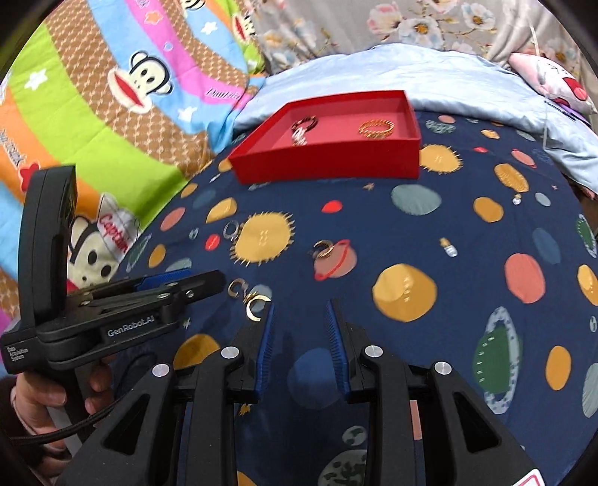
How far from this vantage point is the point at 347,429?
0.354ft

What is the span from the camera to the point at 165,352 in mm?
176

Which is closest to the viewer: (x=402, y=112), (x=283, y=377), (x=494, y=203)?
(x=283, y=377)

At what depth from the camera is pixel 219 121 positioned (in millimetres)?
463

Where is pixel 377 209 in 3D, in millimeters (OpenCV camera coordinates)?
(74, -40, 211)

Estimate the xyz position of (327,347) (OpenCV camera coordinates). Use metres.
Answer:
(0.019, 0.065, 0.148)

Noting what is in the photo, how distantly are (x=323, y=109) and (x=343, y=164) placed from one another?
0.246 metres

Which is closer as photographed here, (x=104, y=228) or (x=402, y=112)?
(x=104, y=228)

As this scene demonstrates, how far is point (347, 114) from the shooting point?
1.279ft

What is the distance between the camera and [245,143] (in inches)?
12.22

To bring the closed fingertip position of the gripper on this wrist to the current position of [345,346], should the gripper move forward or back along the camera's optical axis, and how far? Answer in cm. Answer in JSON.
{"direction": "back", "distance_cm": 4.6}

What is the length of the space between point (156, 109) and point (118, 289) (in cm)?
50.5

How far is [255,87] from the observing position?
2.056 ft

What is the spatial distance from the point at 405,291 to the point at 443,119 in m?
0.354

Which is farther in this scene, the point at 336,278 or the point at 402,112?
the point at 402,112

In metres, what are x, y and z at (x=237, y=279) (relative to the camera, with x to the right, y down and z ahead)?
(-0.058, 0.026, 0.208)

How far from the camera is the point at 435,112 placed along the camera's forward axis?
0.329m

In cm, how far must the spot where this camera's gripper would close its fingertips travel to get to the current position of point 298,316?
4.1

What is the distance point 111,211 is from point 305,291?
36.4cm

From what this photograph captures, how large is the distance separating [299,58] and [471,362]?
1.360 meters

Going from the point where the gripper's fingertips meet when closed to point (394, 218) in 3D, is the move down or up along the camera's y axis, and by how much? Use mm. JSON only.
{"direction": "up", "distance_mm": 67}

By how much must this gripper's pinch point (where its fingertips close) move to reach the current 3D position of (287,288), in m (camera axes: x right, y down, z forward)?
(-0.012, -0.007, 0.059)

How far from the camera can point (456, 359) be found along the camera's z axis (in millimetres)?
112

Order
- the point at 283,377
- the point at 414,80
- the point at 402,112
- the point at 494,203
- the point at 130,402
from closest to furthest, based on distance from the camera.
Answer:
the point at 130,402 < the point at 283,377 < the point at 494,203 < the point at 402,112 < the point at 414,80

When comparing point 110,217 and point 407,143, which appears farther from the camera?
point 110,217

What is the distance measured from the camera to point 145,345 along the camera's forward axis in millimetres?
186

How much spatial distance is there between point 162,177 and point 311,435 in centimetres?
45.5
